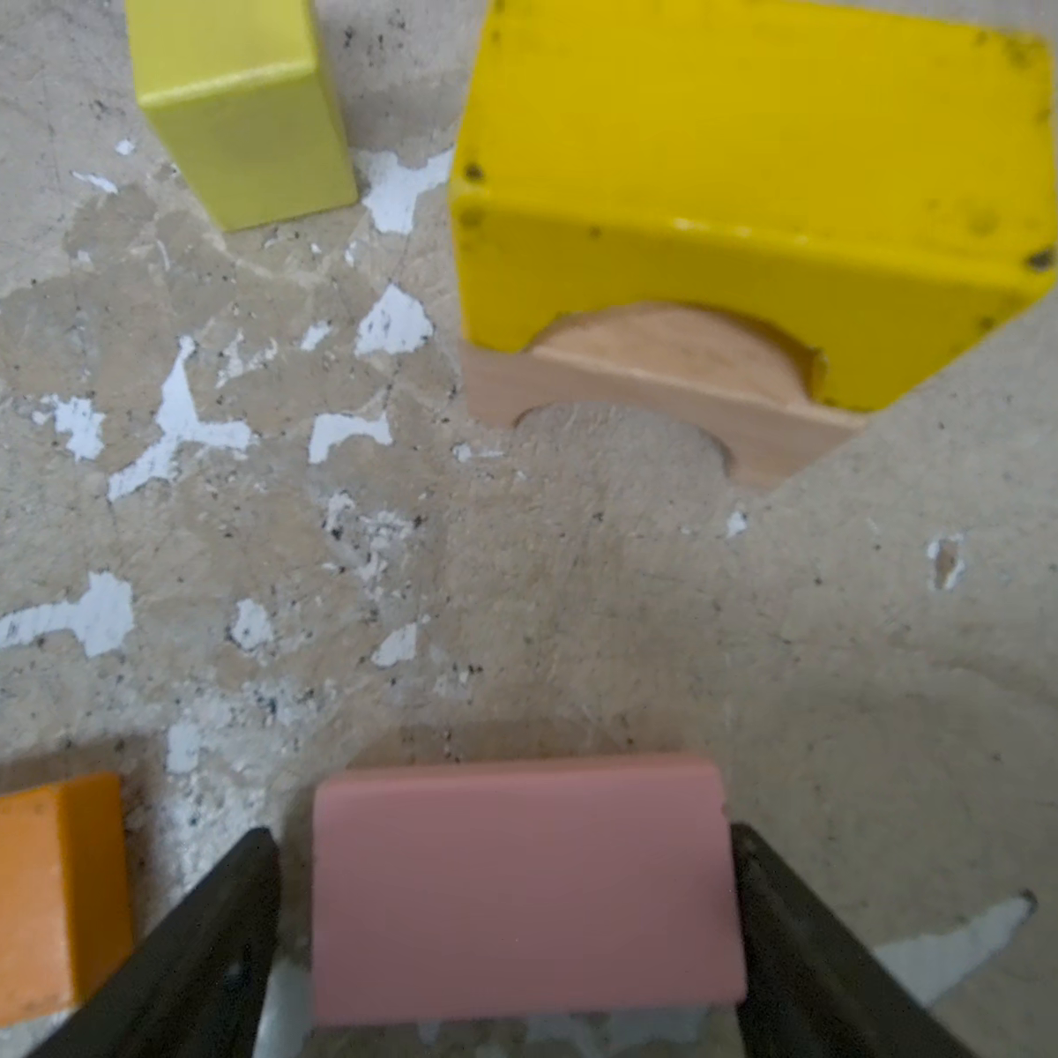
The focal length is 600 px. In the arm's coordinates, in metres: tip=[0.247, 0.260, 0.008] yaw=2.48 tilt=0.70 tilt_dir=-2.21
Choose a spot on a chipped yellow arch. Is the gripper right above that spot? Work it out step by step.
Chipped yellow arch: at (750, 183)
Going straight down, the gripper lands at: (489, 864)
Error right in the picture ≈ 0.026 m
Error up in the picture ≈ 0.069 m
Picture right, in the arm's axes = (cos(yaw), sin(yaw)) = (cos(2.48), sin(2.48)) = (-0.789, 0.614)
Picture up, in the arm's axes = (-sin(yaw), cos(yaw)) = (-0.614, -0.789)
Move = error right × picture right + error up × picture up = 0.026 × (-0.789, 0.614) + 0.069 × (-0.614, -0.789) = (-0.063, -0.038) m
Goal = tip + move = (0.247, 0.260) + (-0.063, -0.038) = (0.184, 0.222) m
Length of the move = √((-0.063)² + (-0.038)²) = 0.074 m
Lined up (within 0.02 m)? 0.074 ≥ 0.02, so no
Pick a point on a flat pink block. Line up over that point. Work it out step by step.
Flat pink block: at (527, 889)
Going straight down, the gripper lands at: (489, 864)
Error right in the picture ≈ 0.006 m
Error up in the picture ≈ -0.001 m
Picture right, in the arm's axes = (cos(yaw), sin(yaw)) = (cos(2.48), sin(2.48)) = (-0.789, 0.614)
Picture up, in the arm's axes = (-sin(yaw), cos(yaw)) = (-0.614, -0.789)
Move = error right × picture right + error up × picture up = 0.006 × (-0.789, 0.614) + (-0.001) × (-0.614, -0.789) = (-0.004, 0.004) m
Goal = tip + move = (0.247, 0.260) + (-0.004, 0.004) = (0.243, 0.264) m
Length of the move = √((-0.004)² + 0.004²) = 0.006 m
Already lined up (within 0.02 m)? 0.006 < 0.02, so yes
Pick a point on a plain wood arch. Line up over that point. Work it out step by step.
Plain wood arch: at (659, 376)
Going straight down, the gripper lands at: (489, 864)
Error right in the picture ≈ 0.025 m
Error up in the picture ≈ 0.065 m
Picture right, in the arm's axes = (cos(yaw), sin(yaw)) = (cos(2.48), sin(2.48)) = (-0.789, 0.614)
Picture up, in the arm's axes = (-sin(yaw), cos(yaw)) = (-0.614, -0.789)
Move = error right × picture right + error up × picture up = 0.025 × (-0.789, 0.614) + 0.065 × (-0.614, -0.789) = (-0.060, -0.036) m
Goal = tip + move = (0.247, 0.260) + (-0.060, -0.036) = (0.187, 0.224) m
Length of the move = √((-0.060)² + (-0.036)²) = 0.070 m
Already lined up (within 0.02 m)? 0.070 ≥ 0.02, so no
